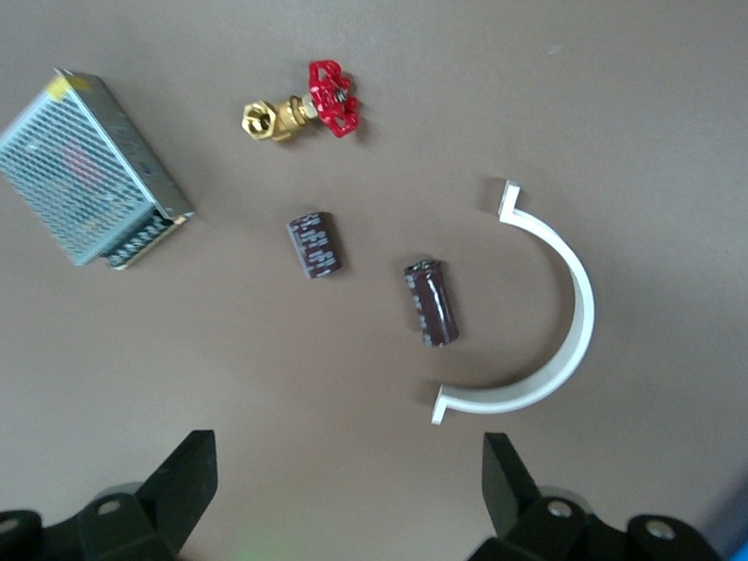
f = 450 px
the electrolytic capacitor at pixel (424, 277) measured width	2.5 cm
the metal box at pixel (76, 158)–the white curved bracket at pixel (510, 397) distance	38.7 cm
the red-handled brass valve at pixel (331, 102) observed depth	29.1 cm
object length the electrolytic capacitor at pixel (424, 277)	6.6 cm
